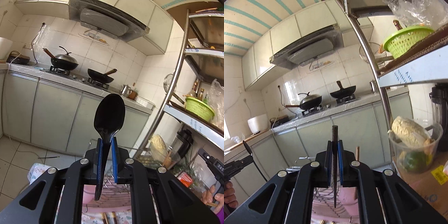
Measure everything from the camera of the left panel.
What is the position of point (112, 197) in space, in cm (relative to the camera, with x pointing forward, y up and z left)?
(29.1, -30.5, -0.6)

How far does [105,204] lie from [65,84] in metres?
0.803

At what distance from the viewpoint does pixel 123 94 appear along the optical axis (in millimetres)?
1299

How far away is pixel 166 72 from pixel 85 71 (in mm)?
1005

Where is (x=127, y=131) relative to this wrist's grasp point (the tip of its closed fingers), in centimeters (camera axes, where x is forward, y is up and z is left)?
(100.6, -17.1, -17.7)

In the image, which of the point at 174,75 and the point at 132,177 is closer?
the point at 132,177

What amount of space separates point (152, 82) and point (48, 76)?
116.7cm

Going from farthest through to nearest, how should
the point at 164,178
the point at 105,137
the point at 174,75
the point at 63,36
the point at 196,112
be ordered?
1. the point at 63,36
2. the point at 174,75
3. the point at 196,112
4. the point at 105,137
5. the point at 164,178

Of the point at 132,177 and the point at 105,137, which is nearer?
the point at 132,177

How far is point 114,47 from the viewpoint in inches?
50.42

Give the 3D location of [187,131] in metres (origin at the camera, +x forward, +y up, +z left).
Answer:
(0.606, -0.135, -0.545)

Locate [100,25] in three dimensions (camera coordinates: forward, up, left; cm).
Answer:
(98.9, 108.6, 13.0)

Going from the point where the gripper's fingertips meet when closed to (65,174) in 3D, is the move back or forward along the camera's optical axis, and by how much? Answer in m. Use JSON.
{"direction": "back", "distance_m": 0.062}

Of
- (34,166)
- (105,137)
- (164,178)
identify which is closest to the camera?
(164,178)

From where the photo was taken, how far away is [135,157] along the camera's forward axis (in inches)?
25.02

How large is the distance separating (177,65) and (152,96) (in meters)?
0.708

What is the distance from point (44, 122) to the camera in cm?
80.1

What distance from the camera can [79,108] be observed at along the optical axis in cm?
87.0

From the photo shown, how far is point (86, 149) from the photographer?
1.051 m

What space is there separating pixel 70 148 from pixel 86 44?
126.6 cm

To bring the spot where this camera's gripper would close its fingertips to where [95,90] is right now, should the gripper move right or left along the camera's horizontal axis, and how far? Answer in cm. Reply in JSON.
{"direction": "left", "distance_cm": 12.4}

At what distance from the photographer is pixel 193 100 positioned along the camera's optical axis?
0.420 metres

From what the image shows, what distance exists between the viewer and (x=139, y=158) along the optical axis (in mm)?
625

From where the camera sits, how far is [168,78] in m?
0.565

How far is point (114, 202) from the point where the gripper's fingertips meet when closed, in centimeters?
31.2

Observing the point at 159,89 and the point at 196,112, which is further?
the point at 159,89

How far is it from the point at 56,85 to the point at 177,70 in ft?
2.808
